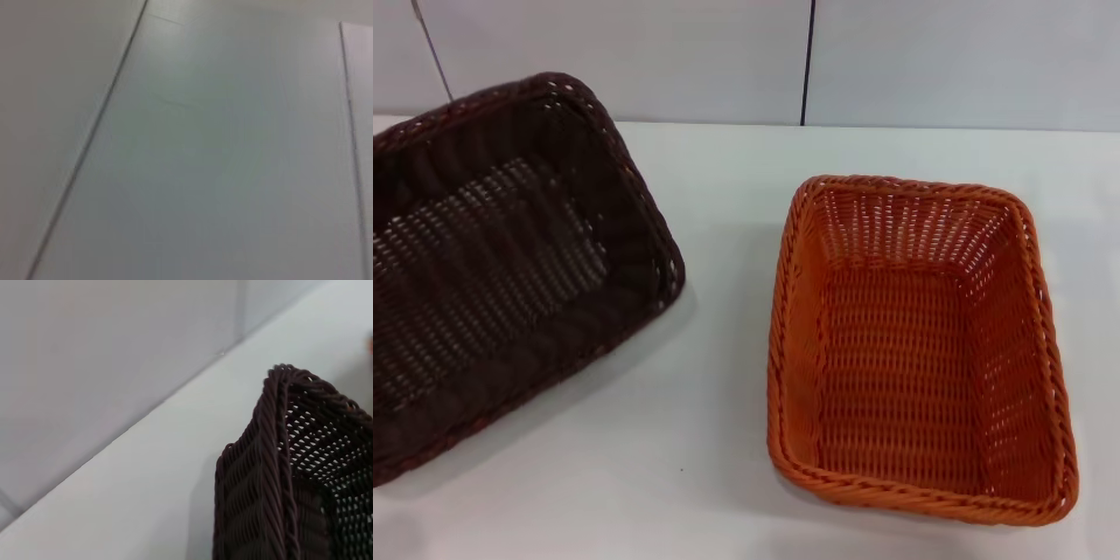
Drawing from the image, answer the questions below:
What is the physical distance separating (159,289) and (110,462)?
0.237 metres

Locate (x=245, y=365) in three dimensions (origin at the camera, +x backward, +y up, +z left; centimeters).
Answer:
(-56.0, 8.9, -9.9)

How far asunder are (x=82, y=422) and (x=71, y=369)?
8.3 centimetres

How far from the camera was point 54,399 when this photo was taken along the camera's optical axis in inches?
15.01

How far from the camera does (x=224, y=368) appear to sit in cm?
55.7

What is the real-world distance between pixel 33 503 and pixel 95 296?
281mm

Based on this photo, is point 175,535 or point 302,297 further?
point 302,297

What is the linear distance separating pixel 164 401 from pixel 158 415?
22 mm

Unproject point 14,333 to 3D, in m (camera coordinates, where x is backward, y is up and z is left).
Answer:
(-0.306, 0.075, 0.144)

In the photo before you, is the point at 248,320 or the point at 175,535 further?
the point at 248,320

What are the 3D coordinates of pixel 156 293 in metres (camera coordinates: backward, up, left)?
(-0.377, 0.135, 0.028)

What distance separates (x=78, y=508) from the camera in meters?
0.458

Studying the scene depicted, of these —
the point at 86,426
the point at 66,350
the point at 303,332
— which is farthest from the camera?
the point at 303,332

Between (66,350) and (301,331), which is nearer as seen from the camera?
(66,350)

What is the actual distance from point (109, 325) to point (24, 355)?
87mm

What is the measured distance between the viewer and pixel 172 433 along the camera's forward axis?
507mm

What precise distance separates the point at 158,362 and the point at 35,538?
0.263 metres

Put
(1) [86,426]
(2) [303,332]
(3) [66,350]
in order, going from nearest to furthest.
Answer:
(3) [66,350]
(1) [86,426]
(2) [303,332]

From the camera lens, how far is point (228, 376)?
0.550 metres

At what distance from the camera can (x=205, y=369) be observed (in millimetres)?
526

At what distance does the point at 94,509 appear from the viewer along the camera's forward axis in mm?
456

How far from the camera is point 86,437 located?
45.5cm

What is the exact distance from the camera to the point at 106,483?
47.3 centimetres
